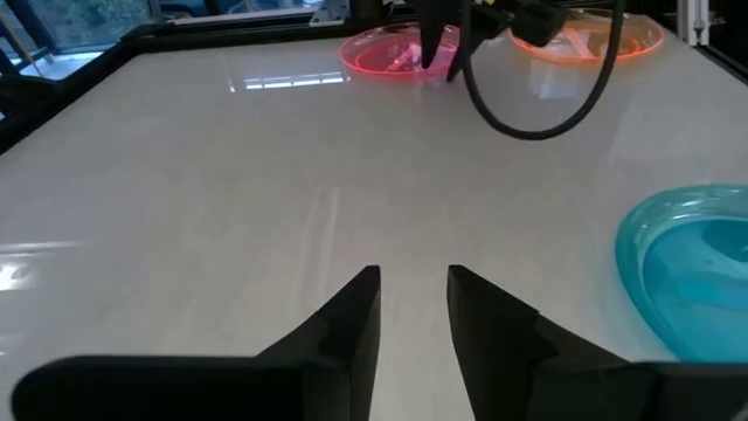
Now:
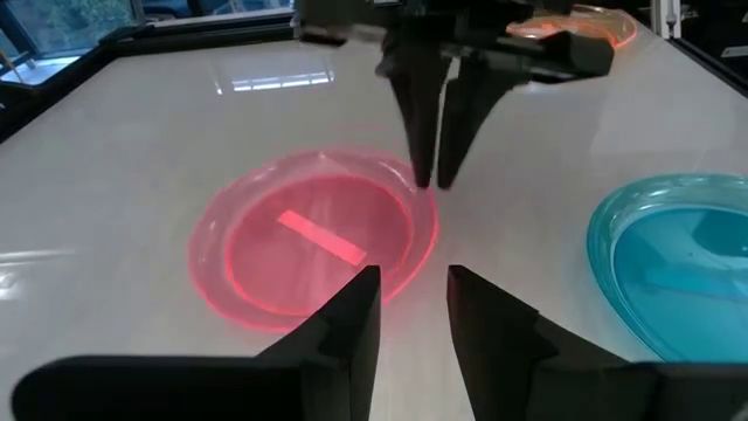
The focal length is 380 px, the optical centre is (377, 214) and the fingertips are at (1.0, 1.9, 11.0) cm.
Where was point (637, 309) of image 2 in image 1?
[666, 319]
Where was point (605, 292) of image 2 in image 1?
[636, 303]
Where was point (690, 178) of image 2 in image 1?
[725, 189]
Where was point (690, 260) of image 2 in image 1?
[726, 272]
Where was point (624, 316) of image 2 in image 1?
[655, 326]
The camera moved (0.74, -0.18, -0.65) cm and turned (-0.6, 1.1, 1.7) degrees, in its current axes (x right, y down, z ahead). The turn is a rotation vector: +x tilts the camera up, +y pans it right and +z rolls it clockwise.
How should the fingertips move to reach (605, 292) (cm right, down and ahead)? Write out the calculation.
Match in image 1: (636, 303)
Lens distortion: small
With the camera's turn undone = (636, 303) rotated by (0.6, -1.1, -1.7) degrees = (627, 290)
Disparity in x = 627 - 605 = 22 px
Pixels from centre = 627 - 377 = 250 px
Depth = (focal length × move right - pixels from centre × move ahead) / disparity = (380 × 0.74 - 250 × (-0.65)) / 22 = (281.2 - (-162.5)) / 22 = 443.7 / 22 = 20.2 cm
Right of the camera ≈ 12.3 cm
Down from the camera ≈ 4.2 cm
Offset = (right, down, depth) - fingertips = (12.3, 4.2, 20.2) - (1.0, 1.9, 11.0) = (11.3, 2.3, 9.2) cm
Would the fingertips close on that exact spot? no
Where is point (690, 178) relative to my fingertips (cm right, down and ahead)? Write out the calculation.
Match in image 1: (725, 189)
Lens distortion: small
With the camera's turn undone = (725, 189) rotated by (0.6, -1.1, -1.7) degrees = (711, 175)
Disparity in x = 711 - 690 = 21 px
Pixels from centre = 711 - 377 = 334 px
Depth = (focal length × move right - pixels from centre × move ahead) / disparity = (380 × 0.74 - 334 × (-0.65)) / 21 = (281.2 - (-217.1)) / 21 = 498.3 / 21 = 23.7 cm
Right of the camera ≈ 19.8 cm
Down from the camera ≈ -2.3 cm
Offset = (right, down, depth) - fingertips = (19.8, -2.3, 23.7) - (1.0, 1.9, 11.0) = (18.8, -4.2, 12.7) cm
Would the fingertips close on that exact spot? no
